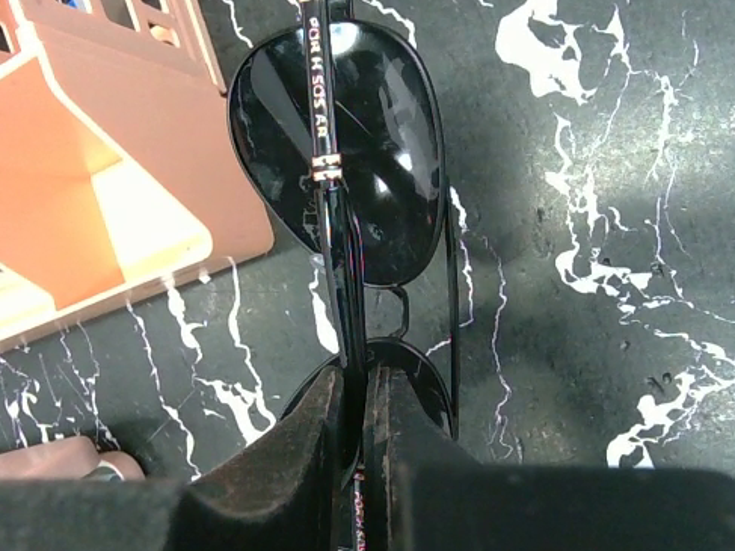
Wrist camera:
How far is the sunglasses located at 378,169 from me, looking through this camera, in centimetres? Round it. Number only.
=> 14
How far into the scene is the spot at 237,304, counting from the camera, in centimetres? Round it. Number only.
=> 26
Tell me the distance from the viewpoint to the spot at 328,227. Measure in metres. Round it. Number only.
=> 0.13
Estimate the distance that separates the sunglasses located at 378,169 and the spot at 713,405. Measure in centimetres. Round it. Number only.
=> 14
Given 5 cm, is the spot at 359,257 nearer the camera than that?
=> no
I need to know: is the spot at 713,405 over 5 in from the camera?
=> yes
